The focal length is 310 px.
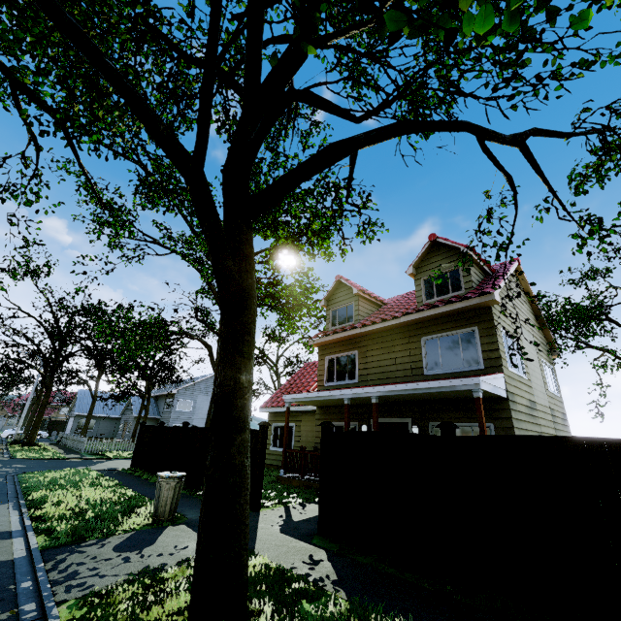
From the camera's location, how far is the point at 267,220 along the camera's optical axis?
13289 mm

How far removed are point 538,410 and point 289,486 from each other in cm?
927

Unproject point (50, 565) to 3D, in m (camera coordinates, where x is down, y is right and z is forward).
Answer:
(3.95, -4.03, 4.82)

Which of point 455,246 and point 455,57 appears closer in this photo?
point 455,57

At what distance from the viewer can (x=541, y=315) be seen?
1454 centimetres

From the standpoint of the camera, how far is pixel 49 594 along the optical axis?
3922 millimetres

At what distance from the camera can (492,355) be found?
967cm

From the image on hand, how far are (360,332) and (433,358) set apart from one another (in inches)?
127

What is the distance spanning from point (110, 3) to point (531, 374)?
2035cm

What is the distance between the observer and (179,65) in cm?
794

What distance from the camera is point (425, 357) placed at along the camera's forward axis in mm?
11297

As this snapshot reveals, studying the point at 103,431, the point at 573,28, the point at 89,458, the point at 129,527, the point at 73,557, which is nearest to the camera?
the point at 573,28

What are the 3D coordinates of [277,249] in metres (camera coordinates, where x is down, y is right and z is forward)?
(-2.06, -1.14, 10.57)

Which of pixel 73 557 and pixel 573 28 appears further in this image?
pixel 73 557

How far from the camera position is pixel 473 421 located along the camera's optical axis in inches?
375

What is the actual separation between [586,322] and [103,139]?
2486cm

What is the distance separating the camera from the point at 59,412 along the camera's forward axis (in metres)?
73.2

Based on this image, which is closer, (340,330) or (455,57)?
(455,57)

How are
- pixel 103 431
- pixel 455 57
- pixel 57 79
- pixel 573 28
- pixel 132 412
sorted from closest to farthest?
pixel 573 28 < pixel 57 79 < pixel 455 57 < pixel 132 412 < pixel 103 431

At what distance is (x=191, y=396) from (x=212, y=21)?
42755 mm

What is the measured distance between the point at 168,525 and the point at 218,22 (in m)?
8.67

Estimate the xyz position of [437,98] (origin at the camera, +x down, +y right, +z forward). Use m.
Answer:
(-7.65, 4.57, 11.20)

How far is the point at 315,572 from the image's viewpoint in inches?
186
